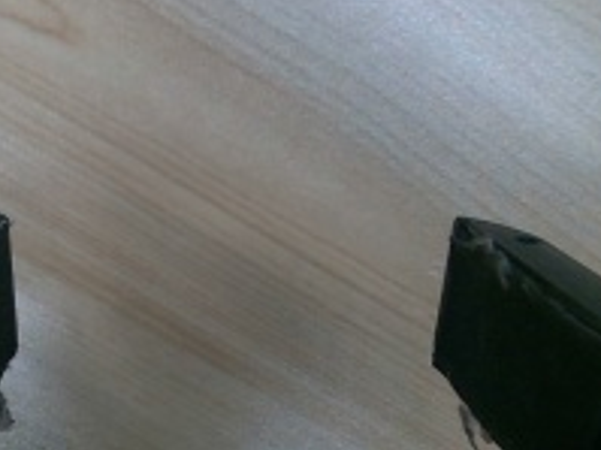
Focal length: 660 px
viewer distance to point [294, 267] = 13 cm
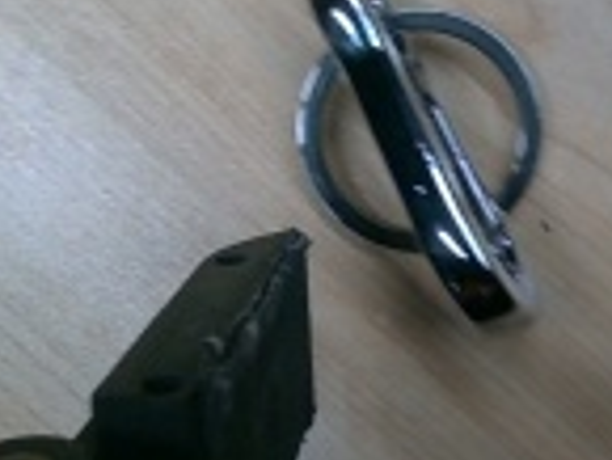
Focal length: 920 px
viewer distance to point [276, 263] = 9 cm
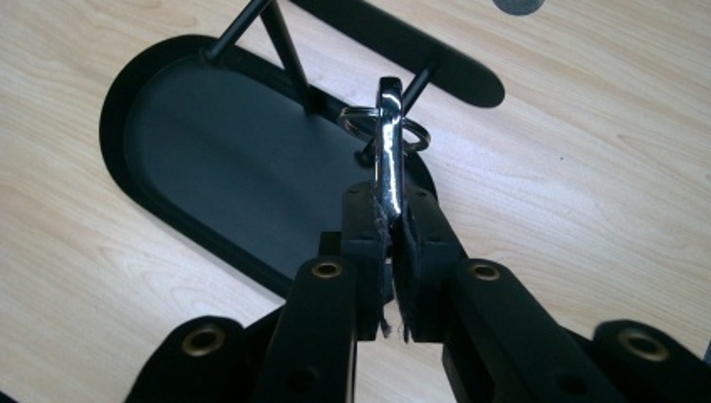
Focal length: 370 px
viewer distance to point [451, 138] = 31 cm
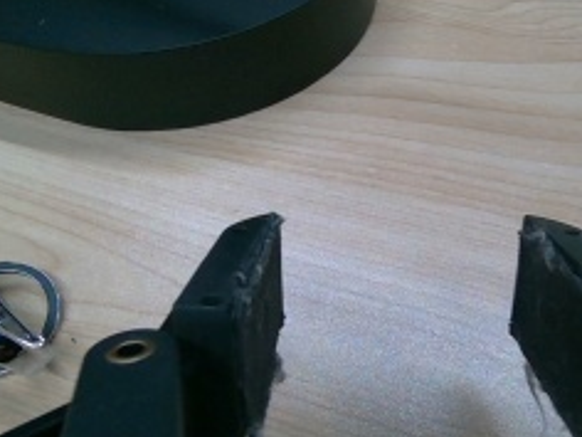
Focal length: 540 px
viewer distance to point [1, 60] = 18 cm
